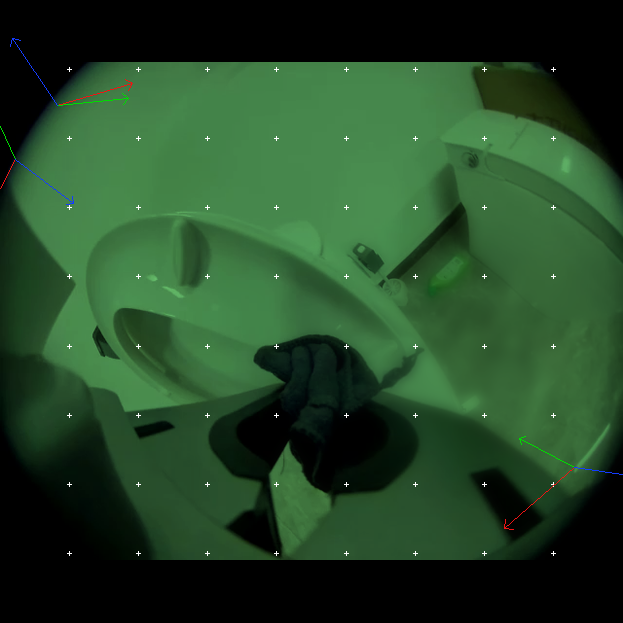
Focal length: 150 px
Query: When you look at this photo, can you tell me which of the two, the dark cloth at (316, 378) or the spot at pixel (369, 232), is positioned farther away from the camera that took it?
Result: spot at pixel (369, 232)
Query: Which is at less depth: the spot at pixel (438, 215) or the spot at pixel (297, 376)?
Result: spot at pixel (297, 376)
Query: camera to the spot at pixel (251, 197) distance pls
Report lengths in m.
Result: 0.293
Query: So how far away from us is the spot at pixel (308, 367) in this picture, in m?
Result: 0.098
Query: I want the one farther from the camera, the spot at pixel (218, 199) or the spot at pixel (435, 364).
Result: spot at pixel (218, 199)
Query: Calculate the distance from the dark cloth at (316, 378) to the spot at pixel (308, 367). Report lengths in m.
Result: 0.010
